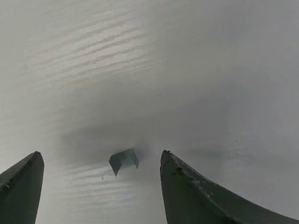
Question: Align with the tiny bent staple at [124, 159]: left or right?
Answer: The tiny bent staple at [124, 159] is positioned to the gripper's right.

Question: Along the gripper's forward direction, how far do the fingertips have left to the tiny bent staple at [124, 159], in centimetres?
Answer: Projected onto the approach axis, the distance from the fingertips to the tiny bent staple at [124, 159] comes to 0.7 centimetres.

